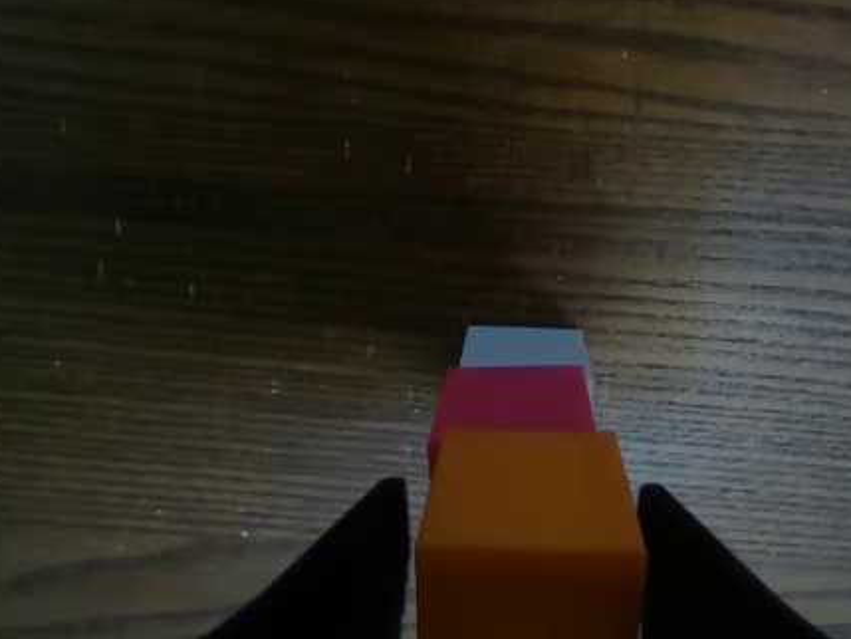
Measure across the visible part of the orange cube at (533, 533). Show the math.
Physical size ~ 2.4 cm
Endpoints: (421, 533), (639, 533)
Size in the image = 639 - 421 = 218 px
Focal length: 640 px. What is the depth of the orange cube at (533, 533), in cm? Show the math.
Distance = focal length * physical size / size in the image = 640 * 2.4 / 218 = 7.0 cm
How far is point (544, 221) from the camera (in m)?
0.139
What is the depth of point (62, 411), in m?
0.154
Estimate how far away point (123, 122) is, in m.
0.135
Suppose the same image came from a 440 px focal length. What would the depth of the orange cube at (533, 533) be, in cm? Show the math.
Distance = focal length * physical size / size in the image = 440 * 2.4 / 218 = 4.8 cm
